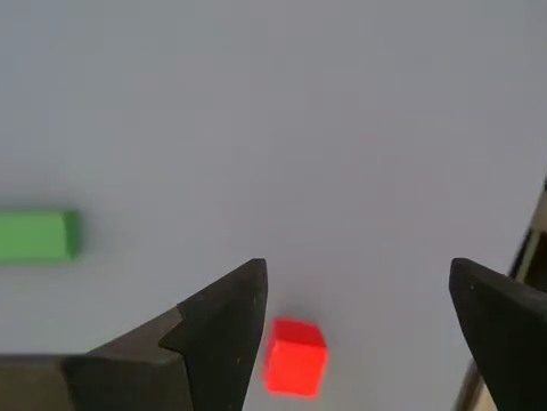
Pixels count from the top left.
**Question:** Suppose the small red cube located at (296, 356) stays put and the green bar is blown toward it. Would the green bar drift to the right in the photo?
**Answer:** yes

**Question:** Sweeping a vertical line from the image's left edge toward its right, would it reach the small red cube located at (296, 356) before the green bar?
**Answer:** no

**Question:** In image coordinates where y increases downward, which object has the smaller y value: the small red cube located at (296, 356) or the green bar?
**Answer:** the green bar

